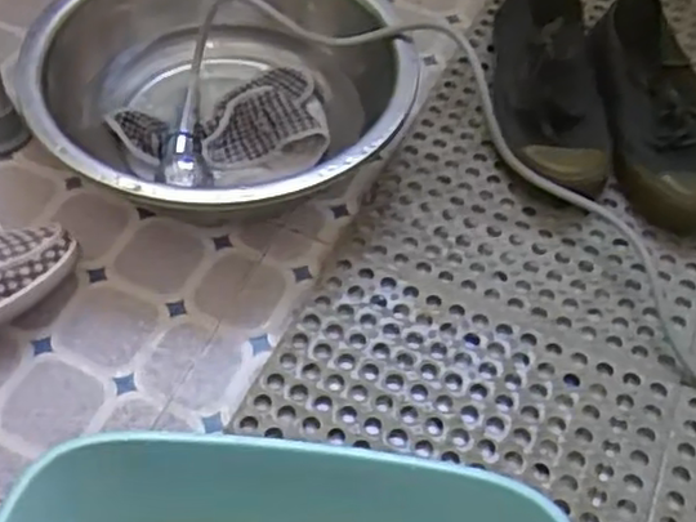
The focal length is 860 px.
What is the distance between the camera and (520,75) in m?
0.819

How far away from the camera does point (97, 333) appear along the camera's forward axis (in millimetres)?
668

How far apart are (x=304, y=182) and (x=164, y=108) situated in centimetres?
21.3

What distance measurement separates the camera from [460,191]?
0.777m

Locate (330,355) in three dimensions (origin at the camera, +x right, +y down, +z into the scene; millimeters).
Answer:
(-14, 72, 663)

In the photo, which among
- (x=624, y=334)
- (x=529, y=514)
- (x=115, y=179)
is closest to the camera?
(x=529, y=514)

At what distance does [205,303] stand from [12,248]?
0.153 m

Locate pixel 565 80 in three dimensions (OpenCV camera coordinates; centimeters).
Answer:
(19.3, -16.1, 78.0)

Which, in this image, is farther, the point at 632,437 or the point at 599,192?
the point at 599,192

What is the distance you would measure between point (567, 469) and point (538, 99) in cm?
35.0

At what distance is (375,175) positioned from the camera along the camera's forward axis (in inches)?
30.76

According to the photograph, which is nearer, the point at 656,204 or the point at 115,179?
the point at 115,179

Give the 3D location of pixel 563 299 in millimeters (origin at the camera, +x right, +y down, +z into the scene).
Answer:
(175, 31, 712)

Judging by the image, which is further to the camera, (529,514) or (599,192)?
(599,192)

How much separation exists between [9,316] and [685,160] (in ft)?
1.903

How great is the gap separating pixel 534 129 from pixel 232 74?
29.4 centimetres

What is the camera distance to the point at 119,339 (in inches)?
26.18

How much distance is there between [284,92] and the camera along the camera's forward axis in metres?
0.811

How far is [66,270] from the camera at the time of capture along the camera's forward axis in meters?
0.675

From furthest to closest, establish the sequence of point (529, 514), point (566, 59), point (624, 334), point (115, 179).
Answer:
point (566, 59) > point (624, 334) > point (115, 179) > point (529, 514)

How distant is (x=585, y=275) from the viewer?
72.8 cm

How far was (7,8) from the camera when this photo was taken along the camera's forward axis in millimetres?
906

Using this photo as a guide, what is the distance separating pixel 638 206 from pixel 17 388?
0.533 meters
